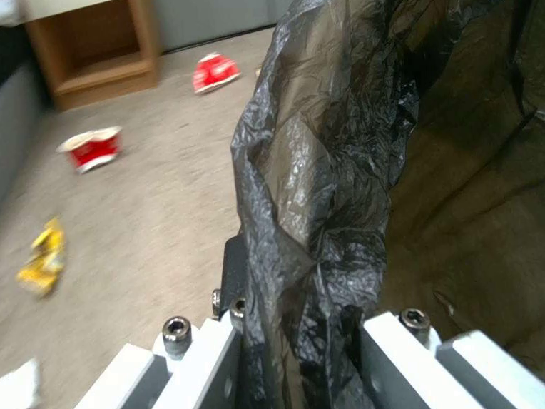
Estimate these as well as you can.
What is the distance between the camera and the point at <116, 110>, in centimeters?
117.6
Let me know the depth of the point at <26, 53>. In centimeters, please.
109.0
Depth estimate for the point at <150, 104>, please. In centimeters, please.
118.8
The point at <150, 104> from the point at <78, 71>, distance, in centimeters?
39.8
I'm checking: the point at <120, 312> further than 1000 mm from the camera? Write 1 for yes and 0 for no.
0
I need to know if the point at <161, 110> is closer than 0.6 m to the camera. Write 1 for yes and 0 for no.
0
